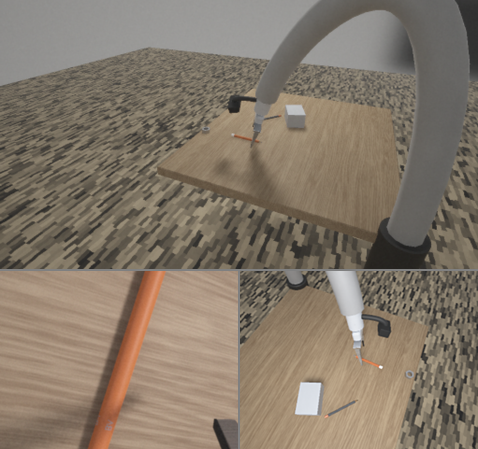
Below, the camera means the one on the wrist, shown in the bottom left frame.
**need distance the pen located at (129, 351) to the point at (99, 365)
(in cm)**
1.5 centimetres

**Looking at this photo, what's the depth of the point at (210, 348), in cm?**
15.4 centimetres

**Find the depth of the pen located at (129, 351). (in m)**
0.133 metres

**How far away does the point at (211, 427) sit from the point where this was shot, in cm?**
16.3 centimetres

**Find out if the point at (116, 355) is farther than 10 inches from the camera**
Nope

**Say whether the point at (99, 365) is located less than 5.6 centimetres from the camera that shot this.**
Nope

